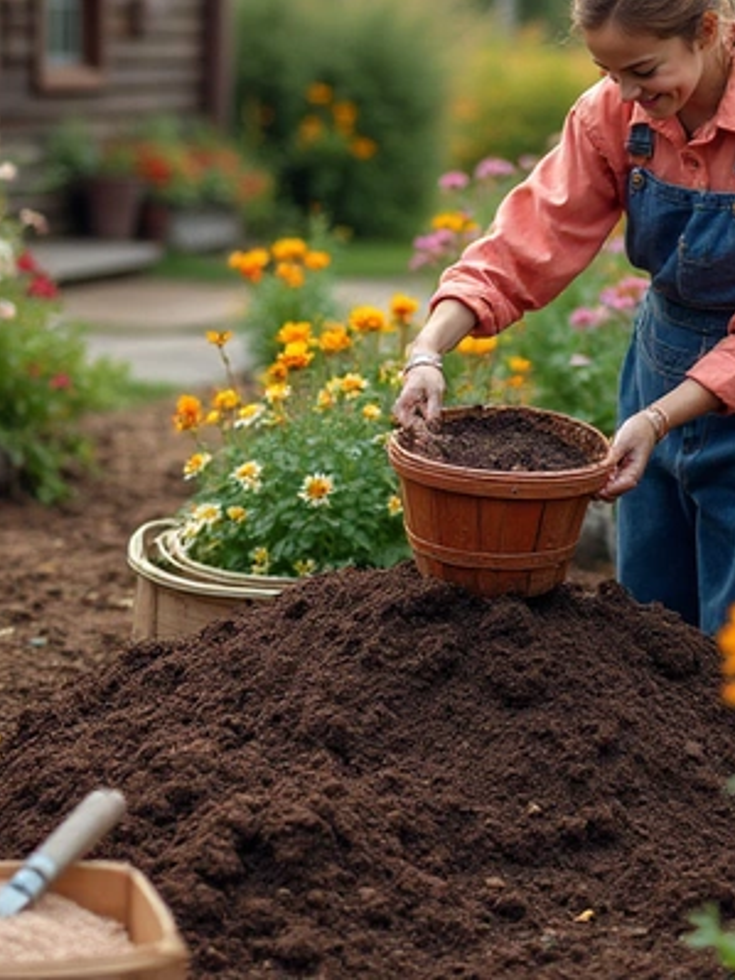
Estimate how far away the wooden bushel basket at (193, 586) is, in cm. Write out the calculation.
Edges: (133, 580), (294, 581)
Physical size ≈ 33.1 cm
Size in pixels = √((294 − 133)² + (581 − 580)²) = 161 px
Focal length ≈ 1900 px
Depth = focal length × physical size ÷ size in pixels = 1900 × 33.1 ÷ 161 = 390.6 cm
